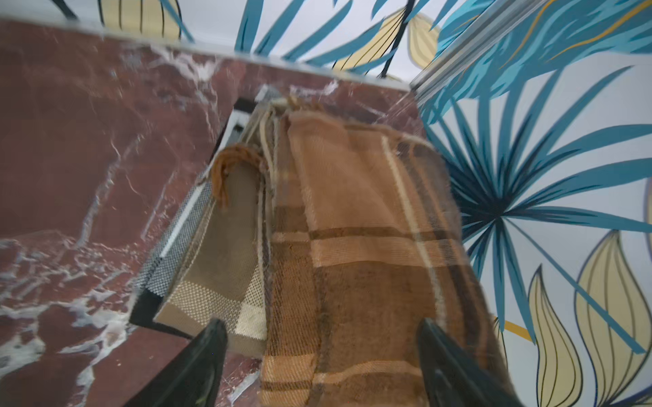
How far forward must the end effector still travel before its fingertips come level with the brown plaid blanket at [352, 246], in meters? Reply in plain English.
The forward distance from the fingertips along the gripper's pointing direction to the brown plaid blanket at [352, 246] is 0.11 meters.

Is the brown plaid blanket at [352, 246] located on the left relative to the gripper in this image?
No.

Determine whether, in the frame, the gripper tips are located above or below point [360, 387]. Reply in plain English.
The gripper tips appear above point [360, 387] in the frame.

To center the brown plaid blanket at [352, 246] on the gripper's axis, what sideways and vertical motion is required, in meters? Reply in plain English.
To line the gripper up with the brown plaid blanket at [352, 246] in its own frame, it should move 0.03 meters to the right and 0.04 meters down.

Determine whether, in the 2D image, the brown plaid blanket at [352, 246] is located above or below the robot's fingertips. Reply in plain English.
The brown plaid blanket at [352, 246] appears above the robot's fingertips in the 2D image.

